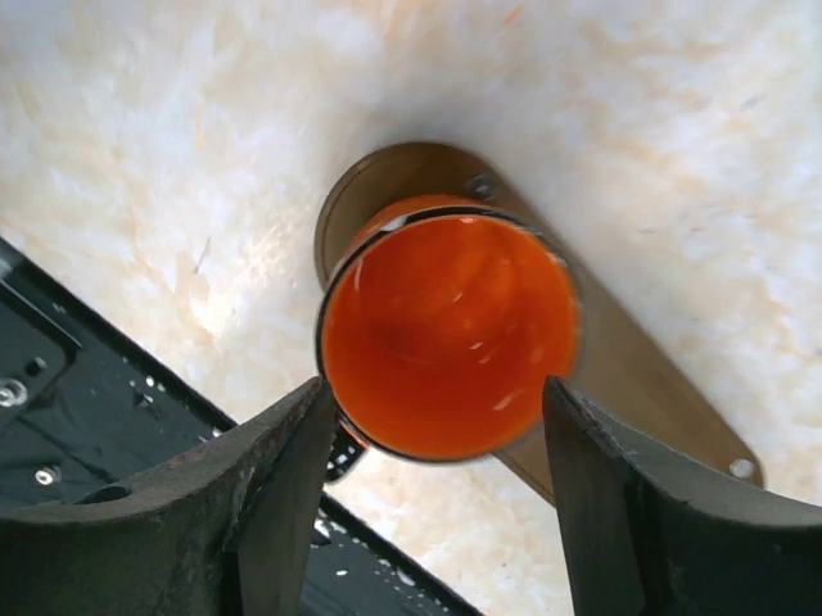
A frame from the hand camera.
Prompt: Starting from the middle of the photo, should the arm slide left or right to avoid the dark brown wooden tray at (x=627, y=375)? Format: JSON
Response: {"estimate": "left"}

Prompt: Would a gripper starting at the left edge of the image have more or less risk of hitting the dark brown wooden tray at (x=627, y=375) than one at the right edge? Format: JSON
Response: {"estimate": "less"}

